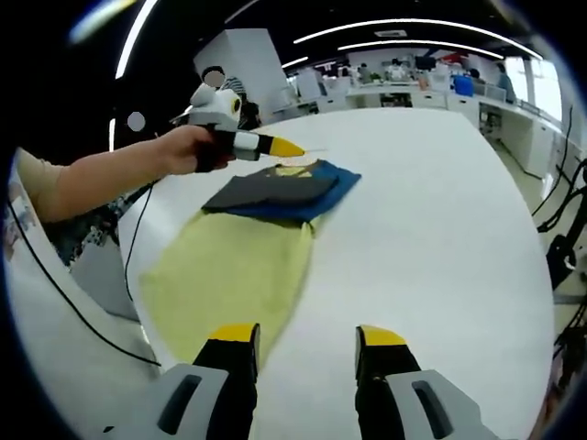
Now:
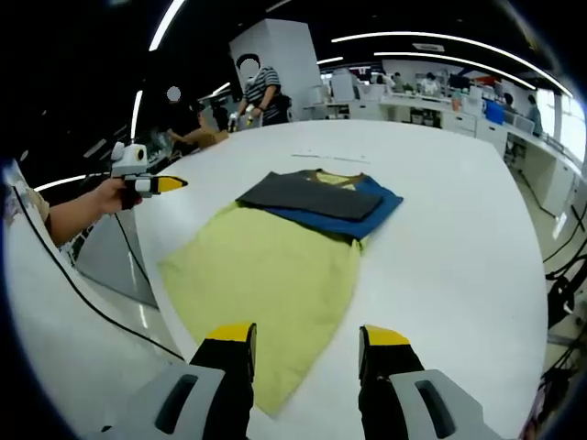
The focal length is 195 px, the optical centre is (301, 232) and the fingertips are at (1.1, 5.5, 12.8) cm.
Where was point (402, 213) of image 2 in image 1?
[359, 189]
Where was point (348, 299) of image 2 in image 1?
[298, 281]
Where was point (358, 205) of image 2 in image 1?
[311, 189]
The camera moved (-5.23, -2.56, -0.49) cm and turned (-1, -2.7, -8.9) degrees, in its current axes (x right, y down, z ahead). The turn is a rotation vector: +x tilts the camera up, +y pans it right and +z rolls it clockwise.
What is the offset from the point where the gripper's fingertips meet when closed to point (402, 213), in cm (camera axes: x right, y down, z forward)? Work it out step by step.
Match in image 1: (359, 189)
Lens distortion: too large to triangulate
Depth ≈ 28.9 cm
Right of the camera ≈ 16.5 cm
Down from the camera ≈ -3.2 cm
From the fingertips = (right, down, depth) − fingertips = (16.5, -3.2, 28.9) − (1.1, 5.5, 12.8) = (15.4, -8.7, 16.1) cm
If I closed now, would that point be between the fingertips? no
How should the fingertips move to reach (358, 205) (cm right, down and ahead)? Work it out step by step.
Match in image 1: (311, 189)
Lens distortion: small
With the camera's turn undone = (311, 189) rotated by (1, 2.7, 8.9) degrees = (327, 188)
Disparity in x = 327 − 358 = -31 px
Pixels from centre = 327 − 301 = 26 px
Depth = (focal length × move right − pixels from centre × move ahead) / disparity = (195 × (-5.23) − 26 × (-0.49)) / (-31) = (-1019.85 − (-12.74)) / (-31) = -1007.11 / (-31) = 32.5 cm
Right of the camera ≈ 9.8 cm
Down from the camera ≈ -4.7 cm
From the fingertips = (right, down, depth) − fingertips = (9.8, -4.7, 32.5) − (1.1, 5.5, 12.8) = (8.7, -10.2, 19.7) cm
If I closed now, would that point be between the fingertips? no
